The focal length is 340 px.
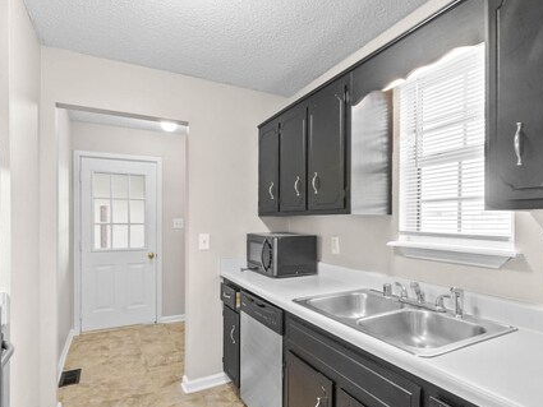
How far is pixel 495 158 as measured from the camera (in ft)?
3.55

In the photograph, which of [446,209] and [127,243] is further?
[127,243]

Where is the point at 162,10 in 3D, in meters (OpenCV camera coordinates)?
(-0.57, -1.01, 1.91)

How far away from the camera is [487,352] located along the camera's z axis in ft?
3.42

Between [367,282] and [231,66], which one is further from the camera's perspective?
[231,66]

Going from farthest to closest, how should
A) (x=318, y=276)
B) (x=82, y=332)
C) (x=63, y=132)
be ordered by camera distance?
(x=82, y=332), (x=63, y=132), (x=318, y=276)

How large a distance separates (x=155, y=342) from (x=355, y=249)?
8.33ft

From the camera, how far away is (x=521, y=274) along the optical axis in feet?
4.27

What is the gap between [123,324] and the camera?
4143 millimetres

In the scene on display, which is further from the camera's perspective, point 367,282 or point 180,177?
point 180,177

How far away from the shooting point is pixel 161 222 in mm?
4351

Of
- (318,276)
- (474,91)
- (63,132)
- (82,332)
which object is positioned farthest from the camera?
(82,332)

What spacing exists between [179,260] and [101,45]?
2751mm

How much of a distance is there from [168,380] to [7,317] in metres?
1.58

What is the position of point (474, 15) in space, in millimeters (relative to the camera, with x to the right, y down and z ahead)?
(733, -673, 1225)

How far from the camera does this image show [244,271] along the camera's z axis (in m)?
2.71

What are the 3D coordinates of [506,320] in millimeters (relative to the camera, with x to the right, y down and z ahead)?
(956, 479, 1314)

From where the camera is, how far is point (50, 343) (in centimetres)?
231

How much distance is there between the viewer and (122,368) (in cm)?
304

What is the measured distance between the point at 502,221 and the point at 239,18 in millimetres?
1685

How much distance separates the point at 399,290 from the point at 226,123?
1.90m

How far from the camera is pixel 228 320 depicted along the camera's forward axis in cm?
258

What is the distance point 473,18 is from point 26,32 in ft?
7.05
